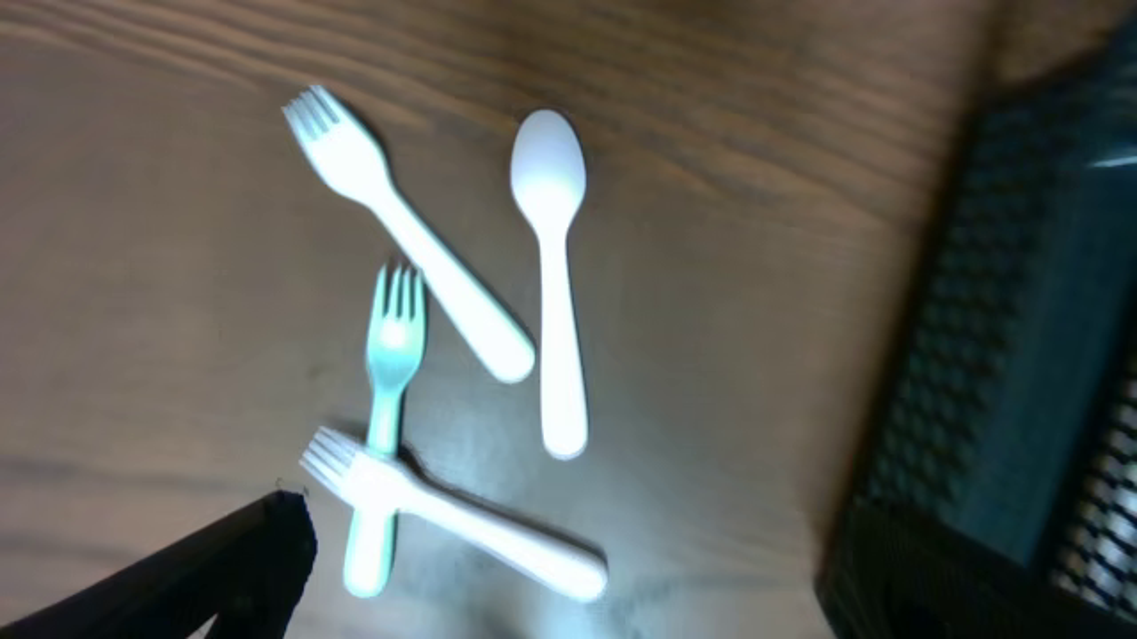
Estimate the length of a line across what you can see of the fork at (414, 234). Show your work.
Real size ≈ 16.3 cm
Endpoints: (295, 98), (531, 368)
Apparent size = √((531 - 295)² + (368 - 98)²) = 359 px
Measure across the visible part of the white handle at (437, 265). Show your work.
Real size ≈ 10.7 cm
Endpoints: (380, 194), (525, 376)
Apparent size = √((525 - 380)² + (376 - 194)²) = 233 px
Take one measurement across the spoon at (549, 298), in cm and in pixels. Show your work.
Real size ≈ 16.1 cm
Endpoints: (548, 110), (550, 453)
Apparent size = √((550 - 548)² + (453 - 110)²) = 343 px
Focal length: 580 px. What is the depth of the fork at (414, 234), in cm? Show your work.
Distance = focal length × real size / apparent size = 580 × 16.3 / 359 = 26.3 cm
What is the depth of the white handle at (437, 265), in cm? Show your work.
Distance = focal length × real size / apparent size = 580 × 10.7 / 233 = 26.6 cm
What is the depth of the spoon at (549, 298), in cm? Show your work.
Distance = focal length × real size / apparent size = 580 × 16.1 / 343 = 27.2 cm
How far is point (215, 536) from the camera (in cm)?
7.7
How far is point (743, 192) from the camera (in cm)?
27.1
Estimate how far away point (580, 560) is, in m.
0.29
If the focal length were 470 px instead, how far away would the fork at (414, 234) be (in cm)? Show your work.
Distance = focal length × real size / apparent size = 470 × 16.3 / 359 = 21.3 cm
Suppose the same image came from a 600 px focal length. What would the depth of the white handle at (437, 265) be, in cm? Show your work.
Distance = focal length × real size / apparent size = 600 × 10.7 / 233 = 27.6 cm
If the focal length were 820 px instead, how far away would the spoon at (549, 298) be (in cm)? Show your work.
Distance = focal length × real size / apparent size = 820 × 16.1 / 343 = 38.5 cm
